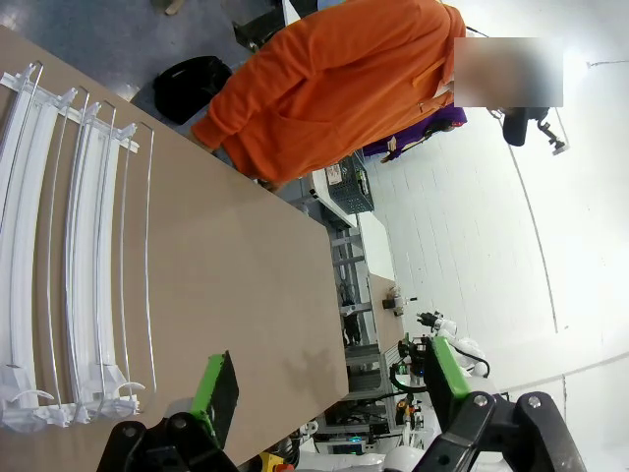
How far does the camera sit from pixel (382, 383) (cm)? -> about 257.3 cm
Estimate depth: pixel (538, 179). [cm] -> about 398.2 cm
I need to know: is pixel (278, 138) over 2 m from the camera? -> no
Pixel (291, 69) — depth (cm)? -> about 63.5 cm
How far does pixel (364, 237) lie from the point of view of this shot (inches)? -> about 106.7 in
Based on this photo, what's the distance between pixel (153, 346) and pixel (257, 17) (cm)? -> about 402.2 cm
